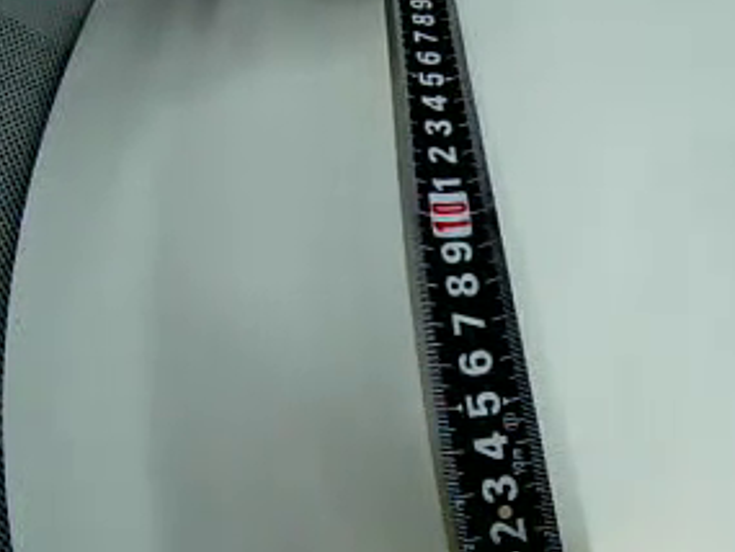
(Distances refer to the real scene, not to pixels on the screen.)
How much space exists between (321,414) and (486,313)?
55 millimetres

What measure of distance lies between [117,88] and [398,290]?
0.567 ft

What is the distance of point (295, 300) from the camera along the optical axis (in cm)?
15.9

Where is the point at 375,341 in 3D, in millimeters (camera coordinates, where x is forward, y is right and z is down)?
(147, 2, 18)

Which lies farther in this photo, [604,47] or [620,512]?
[604,47]

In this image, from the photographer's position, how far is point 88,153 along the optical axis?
0.214 metres

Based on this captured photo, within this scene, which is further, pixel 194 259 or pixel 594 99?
pixel 194 259

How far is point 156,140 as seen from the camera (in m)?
0.201

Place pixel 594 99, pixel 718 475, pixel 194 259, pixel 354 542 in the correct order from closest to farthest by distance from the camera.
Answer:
pixel 718 475 → pixel 354 542 → pixel 594 99 → pixel 194 259

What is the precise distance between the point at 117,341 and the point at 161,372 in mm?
24

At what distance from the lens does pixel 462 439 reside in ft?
0.364

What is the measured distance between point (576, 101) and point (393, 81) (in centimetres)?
5.7

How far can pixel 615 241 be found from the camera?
13.6cm

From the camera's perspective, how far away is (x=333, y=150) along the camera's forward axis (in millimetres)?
172

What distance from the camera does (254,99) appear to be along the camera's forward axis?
7.54 inches

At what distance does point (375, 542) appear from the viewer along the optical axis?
0.427 feet

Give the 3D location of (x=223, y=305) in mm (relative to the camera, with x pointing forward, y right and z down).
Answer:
(166, -45, 8)

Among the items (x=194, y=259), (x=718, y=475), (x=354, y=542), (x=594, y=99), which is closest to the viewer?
(x=718, y=475)

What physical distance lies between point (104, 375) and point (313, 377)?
82mm

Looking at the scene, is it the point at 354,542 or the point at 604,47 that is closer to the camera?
the point at 354,542

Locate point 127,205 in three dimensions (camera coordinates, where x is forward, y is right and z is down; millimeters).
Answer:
(194, -93, -27)

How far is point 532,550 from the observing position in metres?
0.098

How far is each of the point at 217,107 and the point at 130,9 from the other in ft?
0.397
